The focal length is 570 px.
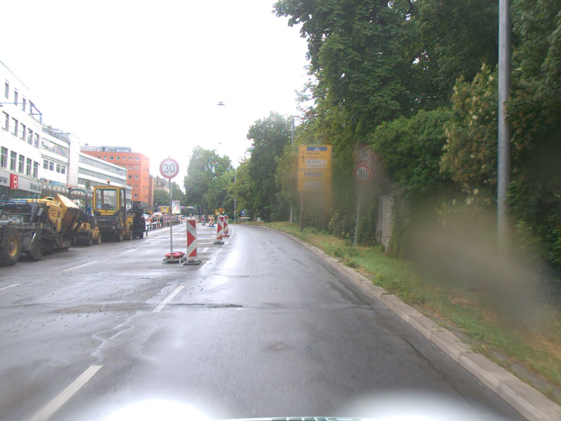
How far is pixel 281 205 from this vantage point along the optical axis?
74237mm

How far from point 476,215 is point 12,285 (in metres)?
10.7

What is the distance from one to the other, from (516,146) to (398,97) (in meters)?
15.8

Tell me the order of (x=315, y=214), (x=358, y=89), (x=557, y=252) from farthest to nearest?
(x=315, y=214) → (x=358, y=89) → (x=557, y=252)

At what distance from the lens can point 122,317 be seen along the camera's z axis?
8.08 meters

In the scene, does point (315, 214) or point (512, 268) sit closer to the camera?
point (512, 268)

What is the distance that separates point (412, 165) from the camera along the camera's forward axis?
57.2 feet

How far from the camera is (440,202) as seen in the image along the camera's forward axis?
17.1m

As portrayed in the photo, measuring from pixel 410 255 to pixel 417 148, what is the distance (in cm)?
390

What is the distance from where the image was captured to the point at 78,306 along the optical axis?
9063 mm

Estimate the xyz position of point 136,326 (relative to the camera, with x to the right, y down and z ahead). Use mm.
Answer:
(-1901, 1460, 7536)

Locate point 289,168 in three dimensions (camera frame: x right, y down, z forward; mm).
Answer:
(809, -3582, 50166)

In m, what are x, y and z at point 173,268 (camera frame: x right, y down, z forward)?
(-2.81, 1.46, 14.92)

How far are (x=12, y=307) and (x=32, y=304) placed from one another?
30 cm

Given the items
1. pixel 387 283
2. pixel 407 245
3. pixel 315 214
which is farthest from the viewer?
pixel 315 214

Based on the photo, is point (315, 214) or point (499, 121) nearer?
point (499, 121)

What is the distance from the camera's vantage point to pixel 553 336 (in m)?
7.06

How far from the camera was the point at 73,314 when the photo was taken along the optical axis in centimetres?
838

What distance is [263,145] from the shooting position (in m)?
70.2

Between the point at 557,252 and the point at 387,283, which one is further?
the point at 557,252

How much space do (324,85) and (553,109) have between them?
53.9ft

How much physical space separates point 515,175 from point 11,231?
13.0m

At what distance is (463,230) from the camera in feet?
46.1
